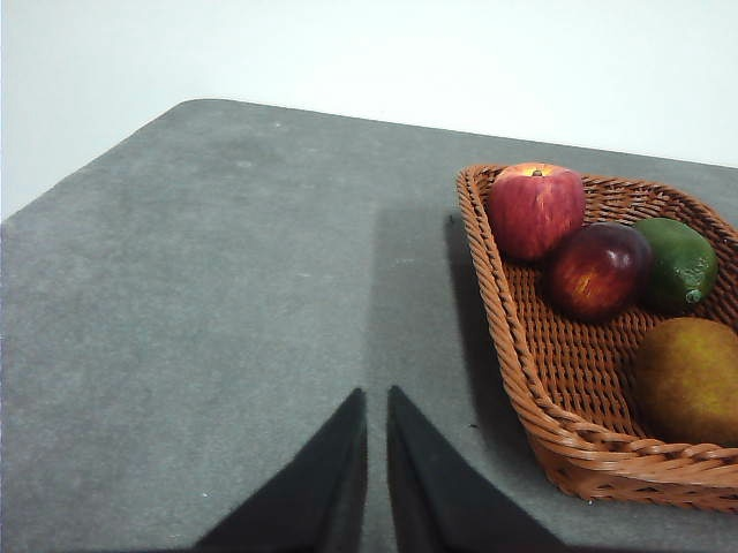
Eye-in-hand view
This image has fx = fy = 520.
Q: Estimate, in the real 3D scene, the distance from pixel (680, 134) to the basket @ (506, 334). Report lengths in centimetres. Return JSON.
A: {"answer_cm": 61.8}
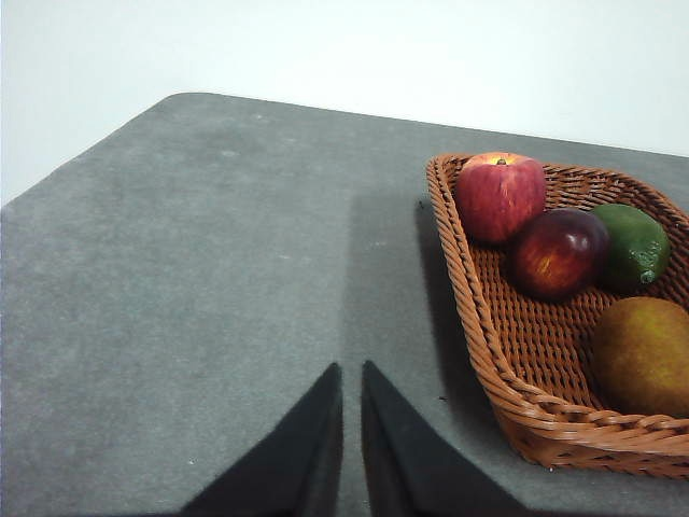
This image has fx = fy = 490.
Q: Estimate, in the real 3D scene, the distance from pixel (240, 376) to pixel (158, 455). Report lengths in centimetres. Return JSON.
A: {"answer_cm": 5.8}
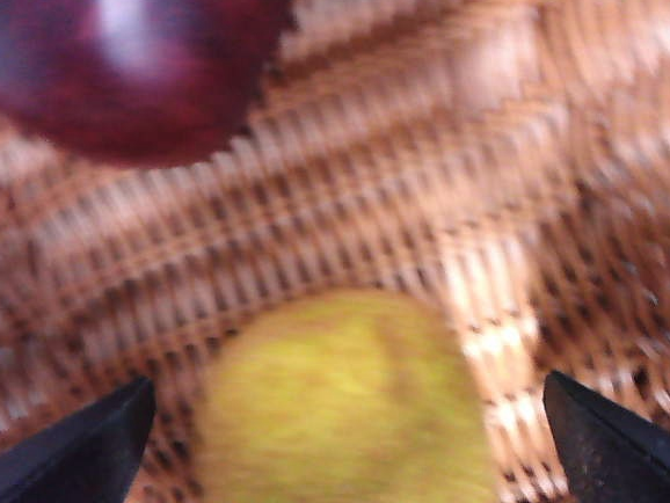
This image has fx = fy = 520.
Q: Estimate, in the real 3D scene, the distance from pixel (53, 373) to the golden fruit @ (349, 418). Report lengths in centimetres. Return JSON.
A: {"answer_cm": 8.3}
